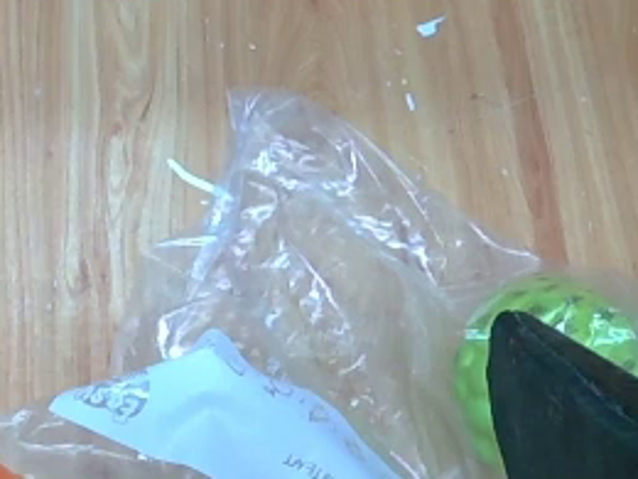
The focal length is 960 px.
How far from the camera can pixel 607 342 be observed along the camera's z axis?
0.341 m

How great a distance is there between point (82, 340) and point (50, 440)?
87 millimetres

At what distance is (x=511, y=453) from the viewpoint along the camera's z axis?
142 millimetres

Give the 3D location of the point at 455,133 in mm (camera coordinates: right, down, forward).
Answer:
(62, -49, 450)

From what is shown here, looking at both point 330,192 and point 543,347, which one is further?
point 330,192

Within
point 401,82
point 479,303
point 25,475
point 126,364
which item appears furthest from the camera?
point 401,82

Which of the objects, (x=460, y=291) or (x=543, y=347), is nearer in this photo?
(x=543, y=347)

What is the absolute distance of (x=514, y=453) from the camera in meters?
0.142

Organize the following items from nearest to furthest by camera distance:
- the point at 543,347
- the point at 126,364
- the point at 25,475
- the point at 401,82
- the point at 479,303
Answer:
the point at 543,347
the point at 25,475
the point at 126,364
the point at 479,303
the point at 401,82

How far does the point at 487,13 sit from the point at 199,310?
20.5cm

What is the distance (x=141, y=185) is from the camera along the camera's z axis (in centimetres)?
42.3

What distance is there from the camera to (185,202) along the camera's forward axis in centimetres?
42.3

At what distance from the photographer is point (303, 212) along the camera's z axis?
427 mm

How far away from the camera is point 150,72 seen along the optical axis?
0.441m

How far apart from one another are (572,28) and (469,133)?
81mm

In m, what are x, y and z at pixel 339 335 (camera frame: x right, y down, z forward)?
(0.008, 0.041, 0.411)

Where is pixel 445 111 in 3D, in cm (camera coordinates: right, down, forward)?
(5.8, -6.0, 45.3)

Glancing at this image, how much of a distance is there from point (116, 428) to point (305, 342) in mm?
115

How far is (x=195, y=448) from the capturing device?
306 millimetres

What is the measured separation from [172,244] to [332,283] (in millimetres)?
72

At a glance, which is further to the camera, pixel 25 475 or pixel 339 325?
pixel 339 325

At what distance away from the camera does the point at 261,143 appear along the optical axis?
435 mm

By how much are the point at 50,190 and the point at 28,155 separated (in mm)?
20
